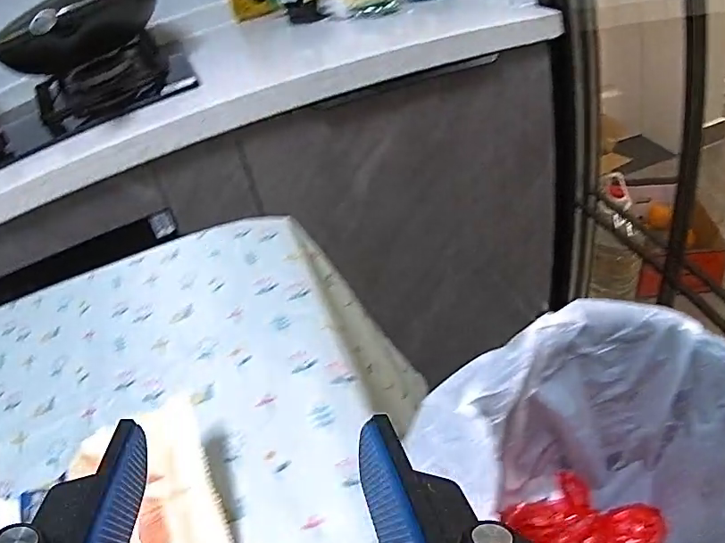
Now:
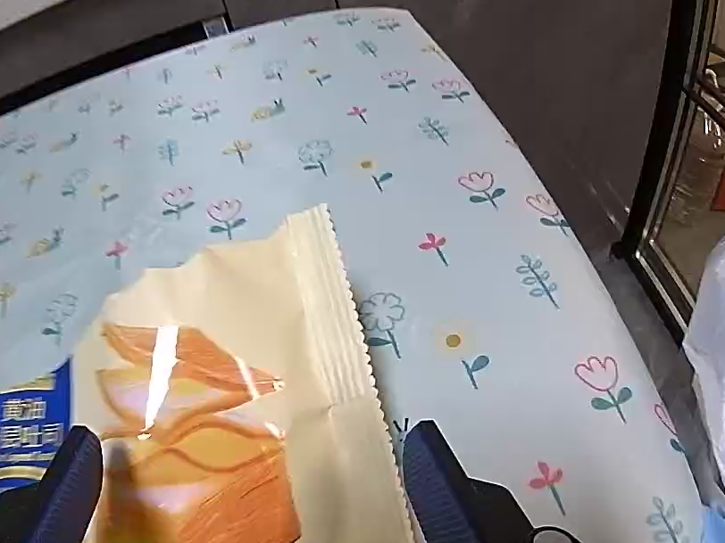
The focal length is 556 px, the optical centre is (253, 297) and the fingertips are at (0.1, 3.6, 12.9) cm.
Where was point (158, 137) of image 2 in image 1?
[113, 333]
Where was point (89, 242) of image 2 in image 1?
[71, 407]
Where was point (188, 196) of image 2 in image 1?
[131, 377]
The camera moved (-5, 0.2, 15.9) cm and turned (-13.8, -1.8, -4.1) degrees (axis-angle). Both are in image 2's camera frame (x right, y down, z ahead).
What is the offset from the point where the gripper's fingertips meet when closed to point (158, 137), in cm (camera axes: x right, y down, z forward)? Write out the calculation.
Match in image 1: (113, 333)
Lens distortion: too large to triangulate
Estimated depth ≈ 30.0 cm
Right of the camera ≈ -5.3 cm
Down from the camera ≈ -9.0 cm
From the fingertips = (right, down, depth) − fingertips = (-5.3, -9.0, 30.0) − (0.1, 3.6, 12.9) = (-5.4, -12.6, 17.1) cm
Between the fingers? no
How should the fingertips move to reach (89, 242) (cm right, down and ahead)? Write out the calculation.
Match in image 1: (71, 407)
Lens distortion: too large to triangulate
Estimated depth ≈ 25.7 cm
Right of the camera ≈ -7.8 cm
Down from the camera ≈ -2.6 cm
From the fingertips = (right, down, depth) − fingertips = (-7.8, -2.6, 25.7) − (0.1, 3.6, 12.9) = (-7.9, -6.2, 12.8) cm
Between the fingers? no
